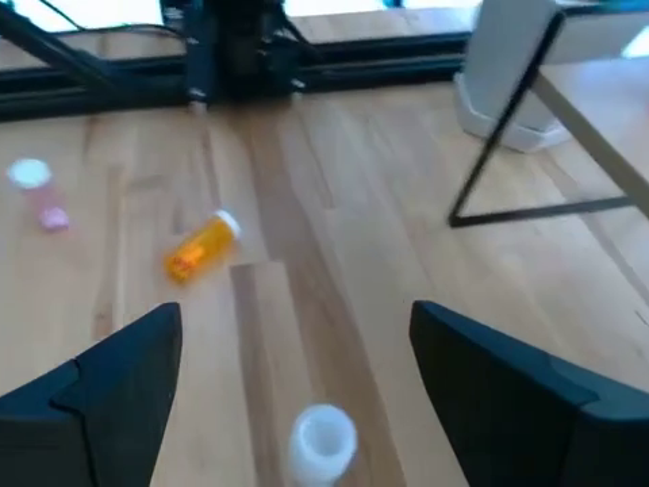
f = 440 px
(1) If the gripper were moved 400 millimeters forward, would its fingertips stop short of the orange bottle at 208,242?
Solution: no
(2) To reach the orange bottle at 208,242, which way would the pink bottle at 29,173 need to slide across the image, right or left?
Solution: right
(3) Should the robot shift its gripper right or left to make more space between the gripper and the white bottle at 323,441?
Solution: left
